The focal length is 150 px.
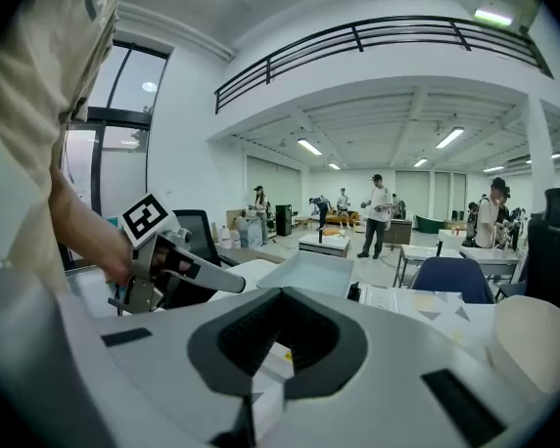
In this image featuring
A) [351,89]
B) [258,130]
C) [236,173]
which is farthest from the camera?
[236,173]

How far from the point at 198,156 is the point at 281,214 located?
285.5cm

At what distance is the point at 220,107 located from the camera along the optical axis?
263.1 centimetres

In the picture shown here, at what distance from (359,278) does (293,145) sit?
383.3cm

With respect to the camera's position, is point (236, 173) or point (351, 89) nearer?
point (351, 89)

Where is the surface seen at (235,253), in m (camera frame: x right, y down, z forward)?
(-0.937, 0.633, 3.021)

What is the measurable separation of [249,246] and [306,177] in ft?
13.056

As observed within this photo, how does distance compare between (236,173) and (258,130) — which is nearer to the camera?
(258,130)

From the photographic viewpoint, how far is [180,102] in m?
2.134

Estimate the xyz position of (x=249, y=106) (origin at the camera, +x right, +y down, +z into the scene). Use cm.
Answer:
(-51.3, -192.9, 199.0)

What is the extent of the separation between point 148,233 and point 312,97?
221.0 cm

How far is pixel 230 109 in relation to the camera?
225.2 cm

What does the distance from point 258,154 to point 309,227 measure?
3272mm

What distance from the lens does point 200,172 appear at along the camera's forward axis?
286.6cm

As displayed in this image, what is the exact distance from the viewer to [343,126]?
267.8 cm

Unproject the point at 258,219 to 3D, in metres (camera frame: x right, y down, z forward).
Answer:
(-0.527, -0.109, 3.665)

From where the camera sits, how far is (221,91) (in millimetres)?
2565

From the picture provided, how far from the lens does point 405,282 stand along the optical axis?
164.1cm

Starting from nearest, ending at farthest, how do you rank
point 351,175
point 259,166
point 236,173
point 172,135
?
point 172,135, point 236,173, point 259,166, point 351,175

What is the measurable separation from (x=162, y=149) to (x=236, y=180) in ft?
6.169

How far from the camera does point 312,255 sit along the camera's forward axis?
0.399m

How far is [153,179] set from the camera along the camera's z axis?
2150 millimetres

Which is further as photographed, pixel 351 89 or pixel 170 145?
pixel 170 145
